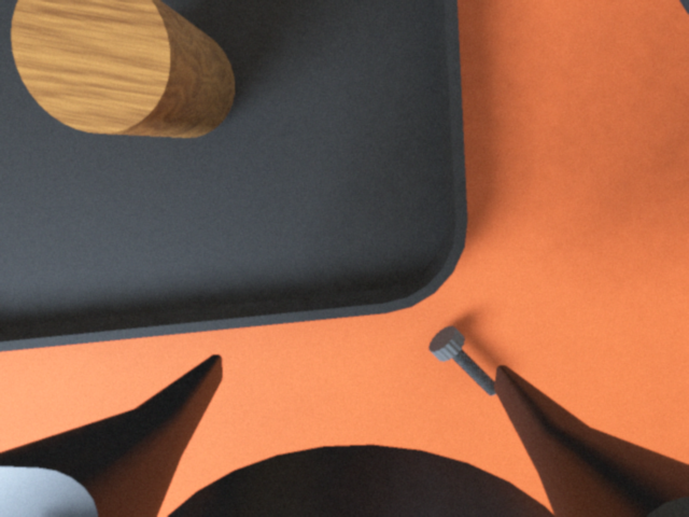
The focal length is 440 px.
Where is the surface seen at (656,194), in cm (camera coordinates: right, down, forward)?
(12.2, -2.5, 17.1)

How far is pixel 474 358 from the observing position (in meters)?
0.190

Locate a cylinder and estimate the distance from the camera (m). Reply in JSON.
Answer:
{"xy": [122, 67], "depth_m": 0.107}

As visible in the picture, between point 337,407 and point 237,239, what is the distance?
8.8 cm

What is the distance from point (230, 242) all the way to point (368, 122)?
0.072 meters

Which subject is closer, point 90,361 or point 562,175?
point 562,175

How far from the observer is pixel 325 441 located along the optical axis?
20.2 cm

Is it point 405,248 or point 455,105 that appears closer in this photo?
point 455,105

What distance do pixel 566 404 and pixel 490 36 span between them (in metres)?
0.157

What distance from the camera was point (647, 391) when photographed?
0.630 feet

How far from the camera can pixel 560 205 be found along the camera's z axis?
17.3cm

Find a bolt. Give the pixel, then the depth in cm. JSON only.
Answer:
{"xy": [451, 348], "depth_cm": 17.4}

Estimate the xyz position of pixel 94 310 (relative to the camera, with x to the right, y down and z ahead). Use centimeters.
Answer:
(-10.6, 2.2, 18.6)

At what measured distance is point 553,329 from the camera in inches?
7.32

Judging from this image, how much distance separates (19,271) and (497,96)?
0.670 ft

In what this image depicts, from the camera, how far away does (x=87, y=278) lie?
0.598ft

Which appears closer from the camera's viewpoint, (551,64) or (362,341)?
(551,64)

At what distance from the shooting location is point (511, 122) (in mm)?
166

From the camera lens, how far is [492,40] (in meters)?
0.159

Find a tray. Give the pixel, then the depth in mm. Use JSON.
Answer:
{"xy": [251, 194], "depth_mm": 172}
